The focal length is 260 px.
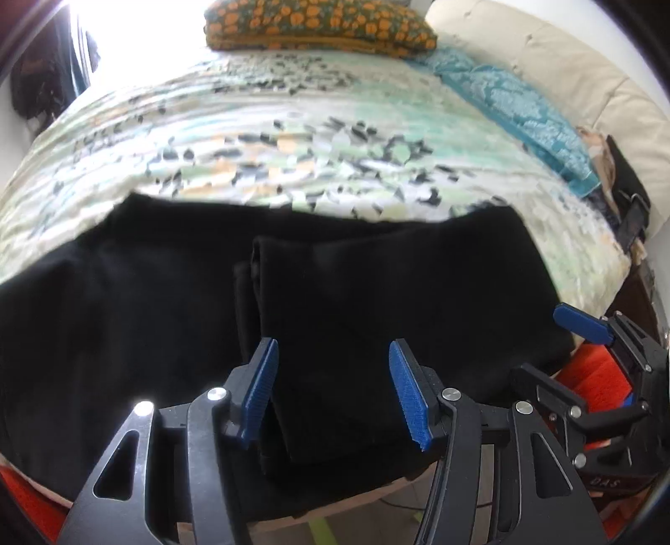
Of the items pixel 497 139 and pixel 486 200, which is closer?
pixel 486 200

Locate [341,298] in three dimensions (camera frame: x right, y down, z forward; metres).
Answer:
(0.006, 0.012, 0.152)

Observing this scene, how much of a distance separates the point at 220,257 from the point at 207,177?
12.4cm

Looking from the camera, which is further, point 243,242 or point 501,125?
point 501,125

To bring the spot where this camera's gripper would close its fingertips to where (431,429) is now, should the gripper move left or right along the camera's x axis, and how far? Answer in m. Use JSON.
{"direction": "right", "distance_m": 0.030}

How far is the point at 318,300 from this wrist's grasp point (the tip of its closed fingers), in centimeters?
2.7

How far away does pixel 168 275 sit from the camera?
15.4cm

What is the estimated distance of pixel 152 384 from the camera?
0.389ft

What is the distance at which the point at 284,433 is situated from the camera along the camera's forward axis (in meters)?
0.110

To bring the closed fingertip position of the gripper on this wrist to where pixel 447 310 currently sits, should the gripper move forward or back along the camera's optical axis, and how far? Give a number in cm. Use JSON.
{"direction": "forward", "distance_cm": 4.0}

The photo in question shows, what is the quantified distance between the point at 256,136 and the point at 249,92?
0.205m

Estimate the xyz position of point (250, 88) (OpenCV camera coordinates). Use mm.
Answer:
(-162, -378, 399)

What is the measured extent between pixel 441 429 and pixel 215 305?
14.2cm

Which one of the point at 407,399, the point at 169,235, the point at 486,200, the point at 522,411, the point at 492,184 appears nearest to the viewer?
the point at 522,411

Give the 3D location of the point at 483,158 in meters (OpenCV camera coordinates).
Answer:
(0.279, -0.218, 0.380)

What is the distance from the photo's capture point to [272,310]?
134 millimetres

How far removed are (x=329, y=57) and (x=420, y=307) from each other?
36.17 inches

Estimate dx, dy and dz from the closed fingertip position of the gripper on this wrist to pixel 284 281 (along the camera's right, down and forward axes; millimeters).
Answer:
(-26, -33, 12)

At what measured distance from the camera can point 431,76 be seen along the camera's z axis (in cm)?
71.2

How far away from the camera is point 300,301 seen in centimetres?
14.2

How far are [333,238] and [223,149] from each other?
19.9 cm

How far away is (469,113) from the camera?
1.780 feet

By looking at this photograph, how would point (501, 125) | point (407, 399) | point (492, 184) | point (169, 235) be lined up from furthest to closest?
1. point (501, 125)
2. point (492, 184)
3. point (169, 235)
4. point (407, 399)

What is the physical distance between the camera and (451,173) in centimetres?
31.8

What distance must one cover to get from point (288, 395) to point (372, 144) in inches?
12.94

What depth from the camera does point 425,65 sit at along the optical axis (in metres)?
0.774

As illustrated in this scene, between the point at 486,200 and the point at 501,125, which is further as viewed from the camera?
the point at 501,125
